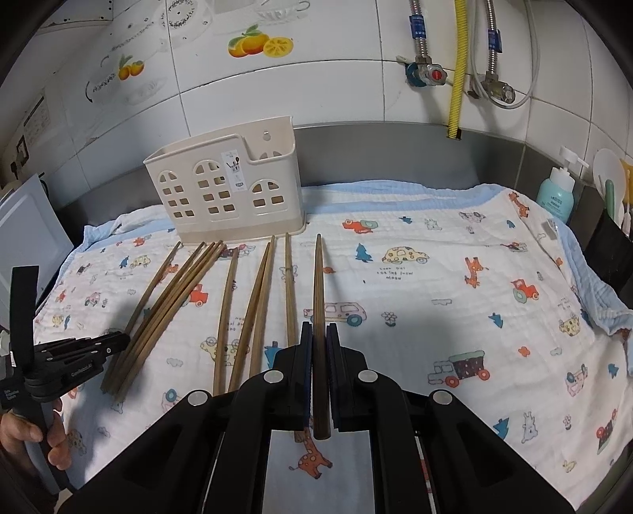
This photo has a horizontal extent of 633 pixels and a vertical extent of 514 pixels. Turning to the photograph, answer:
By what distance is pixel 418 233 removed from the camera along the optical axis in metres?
0.29

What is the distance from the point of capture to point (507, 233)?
27.3 centimetres

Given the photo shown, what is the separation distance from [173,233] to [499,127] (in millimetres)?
625

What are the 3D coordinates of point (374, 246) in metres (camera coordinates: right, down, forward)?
(0.069, -0.026, 0.279)

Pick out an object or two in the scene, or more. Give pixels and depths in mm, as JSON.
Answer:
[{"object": "cream utensil holder", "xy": [222, 194], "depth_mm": 266}]

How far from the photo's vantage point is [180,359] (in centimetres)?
19.5

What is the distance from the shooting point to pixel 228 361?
0.19 meters

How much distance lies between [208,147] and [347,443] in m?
0.30

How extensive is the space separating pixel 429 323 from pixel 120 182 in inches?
22.35

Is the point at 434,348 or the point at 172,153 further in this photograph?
the point at 172,153

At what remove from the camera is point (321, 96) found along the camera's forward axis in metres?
0.31

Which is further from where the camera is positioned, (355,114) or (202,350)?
(355,114)

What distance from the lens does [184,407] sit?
0.06 meters

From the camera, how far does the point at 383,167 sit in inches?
14.48

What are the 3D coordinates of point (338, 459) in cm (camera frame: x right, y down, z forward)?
(1.5, 13.0, 12.9)

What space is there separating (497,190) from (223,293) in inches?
17.37

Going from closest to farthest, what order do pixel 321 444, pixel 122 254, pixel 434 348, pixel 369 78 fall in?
pixel 321 444 → pixel 434 348 → pixel 369 78 → pixel 122 254

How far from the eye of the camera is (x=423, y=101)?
301 millimetres
